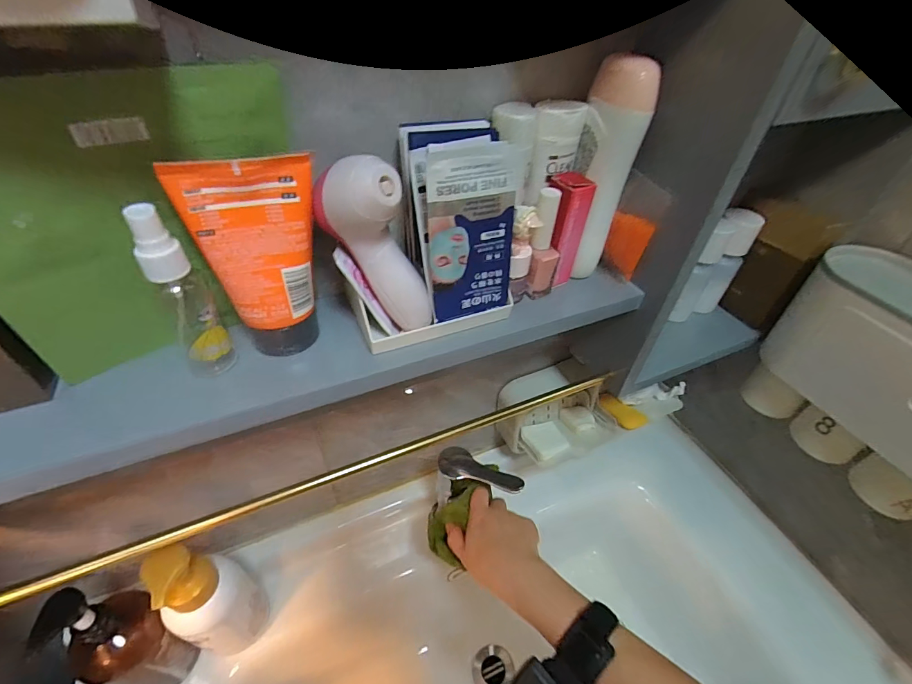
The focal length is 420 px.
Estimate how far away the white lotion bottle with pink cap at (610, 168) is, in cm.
33.4
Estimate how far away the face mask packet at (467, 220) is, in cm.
29.6
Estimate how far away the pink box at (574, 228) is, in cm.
35.0
